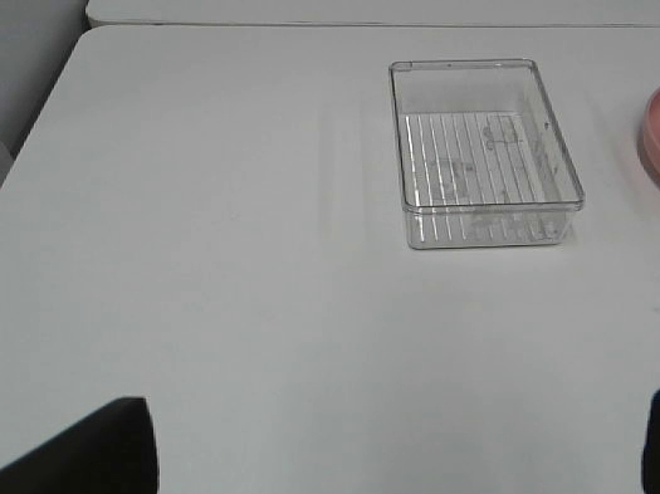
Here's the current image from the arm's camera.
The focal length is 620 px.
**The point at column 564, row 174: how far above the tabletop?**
3.6 centimeters.

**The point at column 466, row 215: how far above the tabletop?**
3.9 centimeters.

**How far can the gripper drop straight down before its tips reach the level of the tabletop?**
24.2 centimeters.

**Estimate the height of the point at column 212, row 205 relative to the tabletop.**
0.0 centimeters.

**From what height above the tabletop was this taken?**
35.5 centimeters.

